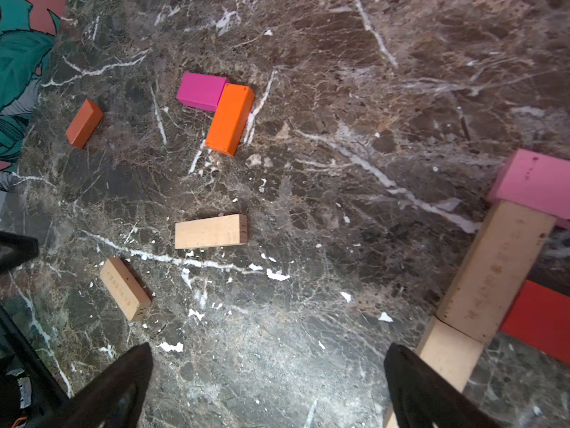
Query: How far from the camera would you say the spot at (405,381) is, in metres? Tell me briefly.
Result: The camera is separated from the spot at (405,381) by 0.08 metres.
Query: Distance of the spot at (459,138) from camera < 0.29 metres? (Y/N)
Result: Y.
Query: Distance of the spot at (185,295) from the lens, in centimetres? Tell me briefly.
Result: The camera sees the spot at (185,295) at a depth of 24 centimetres.
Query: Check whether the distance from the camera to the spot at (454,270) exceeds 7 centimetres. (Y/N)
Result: Y.
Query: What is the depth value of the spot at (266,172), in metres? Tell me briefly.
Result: The spot at (266,172) appears at a camera distance of 0.22 metres.
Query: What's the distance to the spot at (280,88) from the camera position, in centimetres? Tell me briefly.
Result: The range from the camera to the spot at (280,88) is 23 centimetres.
